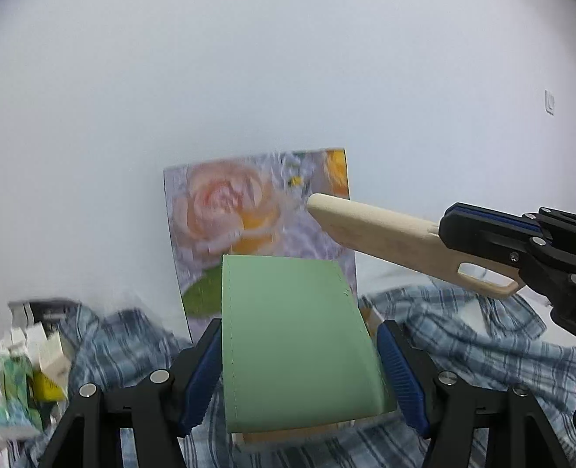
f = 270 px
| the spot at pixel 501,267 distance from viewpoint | 9.0cm |
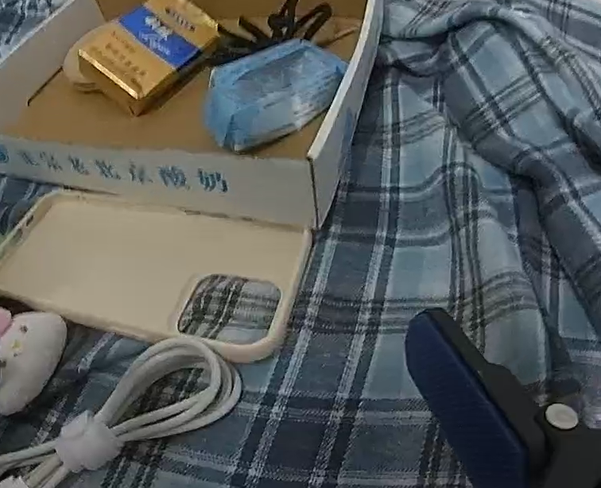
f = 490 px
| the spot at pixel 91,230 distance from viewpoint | 22.3cm |
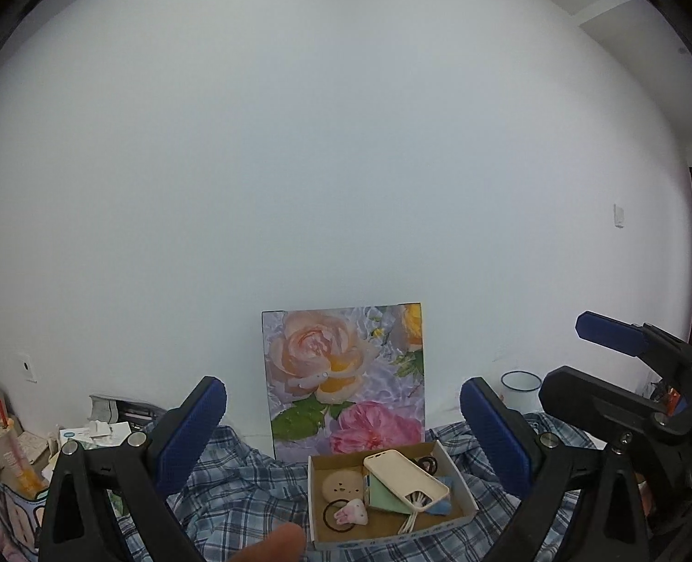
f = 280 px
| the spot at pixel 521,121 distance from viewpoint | 59.3cm |
